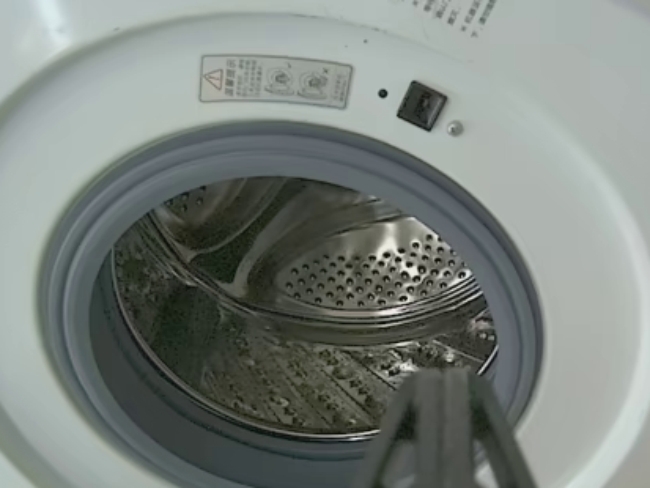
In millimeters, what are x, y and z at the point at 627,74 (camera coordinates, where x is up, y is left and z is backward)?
(88, -155, -400)

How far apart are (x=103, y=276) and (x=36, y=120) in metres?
0.141

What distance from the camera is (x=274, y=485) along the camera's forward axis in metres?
0.635

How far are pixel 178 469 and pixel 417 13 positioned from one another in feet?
1.324

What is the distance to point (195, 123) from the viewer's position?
466 millimetres

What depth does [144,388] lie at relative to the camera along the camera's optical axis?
62.8cm

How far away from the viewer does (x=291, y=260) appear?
0.905 m

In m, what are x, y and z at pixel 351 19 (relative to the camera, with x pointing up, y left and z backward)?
(0.109, -0.014, -0.404)

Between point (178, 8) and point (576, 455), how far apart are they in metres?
0.406

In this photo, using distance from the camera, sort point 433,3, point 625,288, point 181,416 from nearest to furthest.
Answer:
point 433,3, point 625,288, point 181,416

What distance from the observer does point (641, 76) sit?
1.311 ft

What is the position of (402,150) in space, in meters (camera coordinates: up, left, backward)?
(0.053, -0.044, -0.462)

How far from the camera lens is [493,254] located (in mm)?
484

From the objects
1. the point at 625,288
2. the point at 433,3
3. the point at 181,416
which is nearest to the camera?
the point at 433,3

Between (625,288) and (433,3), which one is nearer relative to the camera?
(433,3)

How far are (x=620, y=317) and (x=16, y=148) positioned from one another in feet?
1.252

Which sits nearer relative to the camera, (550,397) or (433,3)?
(433,3)

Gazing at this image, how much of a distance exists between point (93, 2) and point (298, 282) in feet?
1.617

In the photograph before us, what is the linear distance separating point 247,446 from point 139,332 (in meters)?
0.130

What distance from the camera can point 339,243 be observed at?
0.914 metres

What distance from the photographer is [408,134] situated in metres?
0.454

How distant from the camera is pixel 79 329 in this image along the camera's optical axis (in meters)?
0.556
